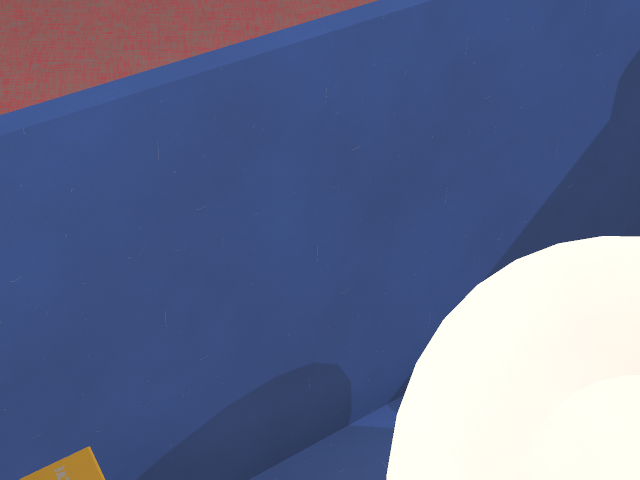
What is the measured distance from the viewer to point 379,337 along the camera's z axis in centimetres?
54.0

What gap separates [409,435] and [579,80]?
0.207 m

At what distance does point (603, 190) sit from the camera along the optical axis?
0.605 metres

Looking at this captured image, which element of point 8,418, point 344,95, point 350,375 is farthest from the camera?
point 350,375

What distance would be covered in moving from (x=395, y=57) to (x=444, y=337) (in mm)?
110

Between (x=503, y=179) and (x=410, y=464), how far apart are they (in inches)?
6.82

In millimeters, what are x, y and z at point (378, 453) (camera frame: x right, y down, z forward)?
(28, 101, 547)

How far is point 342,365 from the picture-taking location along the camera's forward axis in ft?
1.745

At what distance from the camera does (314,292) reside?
0.491 metres

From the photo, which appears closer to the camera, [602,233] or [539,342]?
[539,342]

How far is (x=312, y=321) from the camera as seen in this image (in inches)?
19.69

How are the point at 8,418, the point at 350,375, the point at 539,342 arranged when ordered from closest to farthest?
1. the point at 8,418
2. the point at 539,342
3. the point at 350,375

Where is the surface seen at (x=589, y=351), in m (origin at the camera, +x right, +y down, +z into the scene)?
(0.112, 0.046, 0.479)

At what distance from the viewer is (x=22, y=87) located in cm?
208.9

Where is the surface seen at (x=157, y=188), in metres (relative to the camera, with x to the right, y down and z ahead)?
(-0.057, -0.018, 0.404)

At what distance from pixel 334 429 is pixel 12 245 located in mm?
227

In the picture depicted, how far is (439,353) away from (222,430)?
0.368 feet

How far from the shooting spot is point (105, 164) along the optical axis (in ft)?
1.258

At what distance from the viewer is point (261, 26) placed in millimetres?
2334

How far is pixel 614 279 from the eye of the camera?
0.489 m

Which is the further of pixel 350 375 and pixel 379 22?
pixel 350 375

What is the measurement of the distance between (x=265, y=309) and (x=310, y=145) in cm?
7.5
